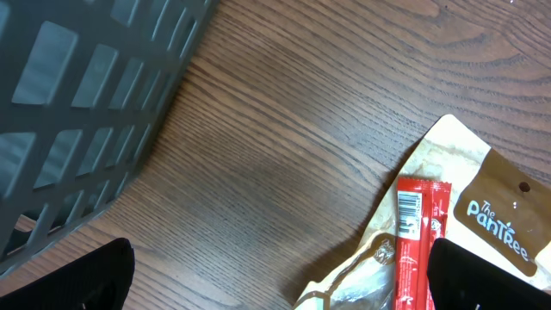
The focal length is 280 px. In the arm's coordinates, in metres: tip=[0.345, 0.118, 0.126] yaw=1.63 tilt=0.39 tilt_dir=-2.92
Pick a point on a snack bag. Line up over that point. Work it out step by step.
Snack bag: at (498, 222)
Spot straight below the gripper: (286, 186)
Offset right in the picture ≈ 0.151 m
Offset up in the picture ≈ -0.019 m
Picture right, in the arm's axes = (cos(yaw), sin(yaw)) = (cos(1.63), sin(1.63)) = (-0.059, 0.998)
Picture up, in the arm's axes = (-sin(yaw), cos(yaw)) = (-0.998, -0.059)
Move = offset right · picture right + offset up · picture up = 0.151 · (-0.059, 0.998) + (-0.019) · (-0.998, -0.059) = (0.010, 0.152) m
New position = tip + move = (0.345, 0.118) + (0.010, 0.152) = (0.355, 0.270) m
Distance to move = √(0.010² + 0.152²) = 0.152 m
Lined up to begin with (within 0.02 m)? 0.152 ≥ 0.02, so no
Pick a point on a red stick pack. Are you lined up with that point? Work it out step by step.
Red stick pack: at (424, 195)
Spot straight below the gripper: (286, 186)
Offset right in the picture ≈ 0.096 m
Offset up in the picture ≈ 0.000 m
Picture right, in the arm's axes = (cos(yaw), sin(yaw)) = (cos(1.63), sin(1.63)) = (-0.059, 0.998)
Picture up, in the arm's axes = (-sin(yaw), cos(yaw)) = (-0.998, -0.059)
Move = offset right · picture right + offset up · picture up = 0.096 · (-0.059, 0.998) + 0.000 · (-0.998, -0.059) = (-0.006, 0.096) m
New position = tip + move = (0.345, 0.118) + (-0.006, 0.096) = (0.339, 0.214) m
Distance to move = √((-0.006)² + 0.096²) = 0.096 m
Lined up (within 0.02 m)? 0.096 ≥ 0.02, so no
